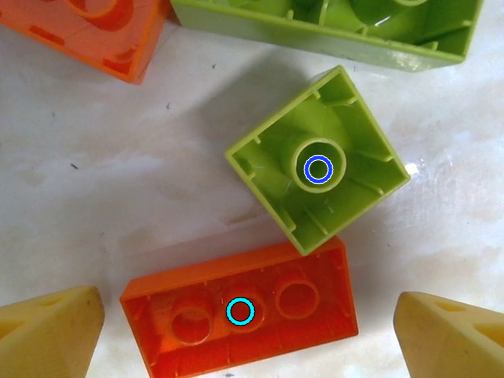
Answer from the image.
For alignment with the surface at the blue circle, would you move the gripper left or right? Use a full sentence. Relative to the gripper, the surface at the blue circle is on the right.
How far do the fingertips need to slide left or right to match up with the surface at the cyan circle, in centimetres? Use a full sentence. The lateral shift required before the jaws line up with the surface at the cyan circle is 0.3 cm to the left.
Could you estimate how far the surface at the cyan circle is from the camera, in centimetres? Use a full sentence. Judging by eye, the surface at the cyan circle is 9.3 cm from the camera.
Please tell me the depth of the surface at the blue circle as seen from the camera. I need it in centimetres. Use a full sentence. The camera is separated from the surface at the blue circle by 8.2 cm.
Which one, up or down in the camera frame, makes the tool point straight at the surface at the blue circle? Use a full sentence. For pointing at the surface at the blue circle, the required shift in the wrist image is up.
